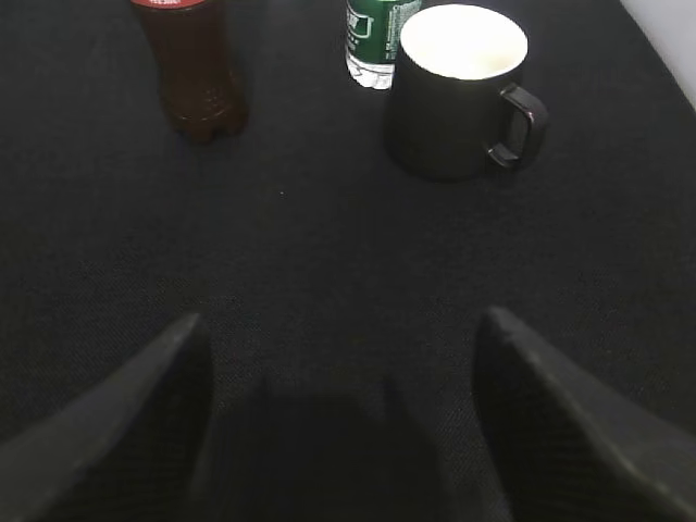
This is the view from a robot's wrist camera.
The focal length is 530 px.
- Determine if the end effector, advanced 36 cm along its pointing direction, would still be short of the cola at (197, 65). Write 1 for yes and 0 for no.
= 0
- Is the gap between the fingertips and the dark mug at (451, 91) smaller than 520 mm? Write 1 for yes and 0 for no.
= 1
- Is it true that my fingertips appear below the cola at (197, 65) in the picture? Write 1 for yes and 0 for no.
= 1
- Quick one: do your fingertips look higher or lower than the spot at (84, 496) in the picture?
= higher
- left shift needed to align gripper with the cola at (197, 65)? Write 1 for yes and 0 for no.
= 1
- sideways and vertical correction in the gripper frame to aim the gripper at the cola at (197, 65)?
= left: 9.1 cm, up: 3.3 cm
